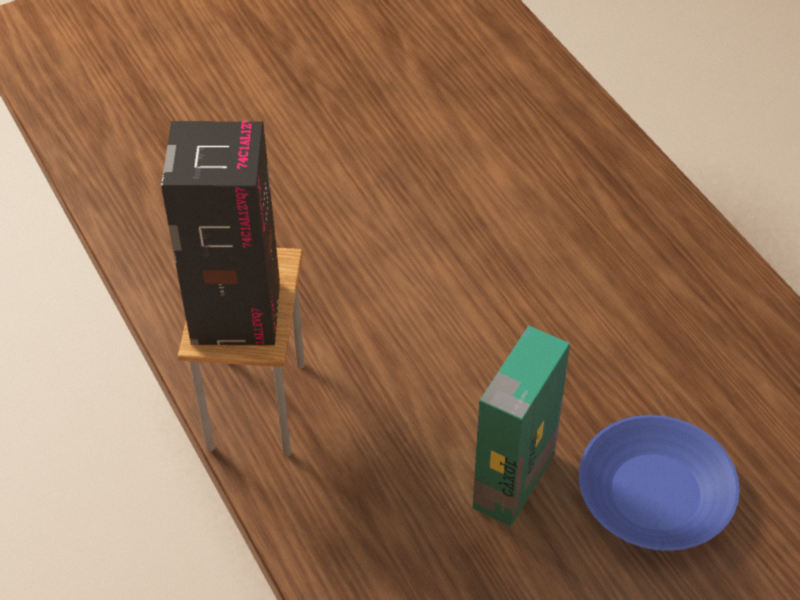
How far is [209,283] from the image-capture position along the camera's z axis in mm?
1209

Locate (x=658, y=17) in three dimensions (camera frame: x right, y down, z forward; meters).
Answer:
(0.488, -0.533, 2.765)

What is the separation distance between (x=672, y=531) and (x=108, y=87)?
84.4 centimetres

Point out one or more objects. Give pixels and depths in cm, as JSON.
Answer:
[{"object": "plate", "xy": [659, 482], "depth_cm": 136.8}]

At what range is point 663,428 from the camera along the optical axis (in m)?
1.390

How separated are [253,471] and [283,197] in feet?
1.166

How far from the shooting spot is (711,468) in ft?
4.484

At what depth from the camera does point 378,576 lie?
1.311 m

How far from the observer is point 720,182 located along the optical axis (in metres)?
2.490

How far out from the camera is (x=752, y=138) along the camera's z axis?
255.7 cm

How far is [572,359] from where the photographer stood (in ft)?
4.806

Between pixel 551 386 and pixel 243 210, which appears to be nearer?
pixel 243 210

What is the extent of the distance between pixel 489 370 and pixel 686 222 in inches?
11.67

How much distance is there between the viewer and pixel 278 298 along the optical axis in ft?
4.274

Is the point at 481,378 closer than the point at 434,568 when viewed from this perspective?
No

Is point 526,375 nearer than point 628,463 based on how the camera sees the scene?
Yes

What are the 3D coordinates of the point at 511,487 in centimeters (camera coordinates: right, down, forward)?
(9.8, 16.5, 129.3)

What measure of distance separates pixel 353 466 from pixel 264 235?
0.989ft
